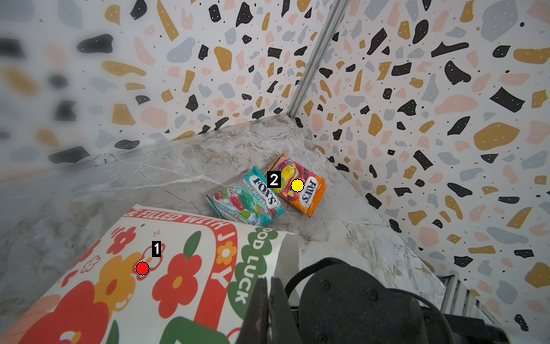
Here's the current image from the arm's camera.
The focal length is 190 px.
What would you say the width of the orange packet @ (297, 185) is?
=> 16.1 cm
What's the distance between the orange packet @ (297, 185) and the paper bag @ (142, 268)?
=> 39.0 cm
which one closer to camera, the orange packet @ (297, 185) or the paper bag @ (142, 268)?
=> the paper bag
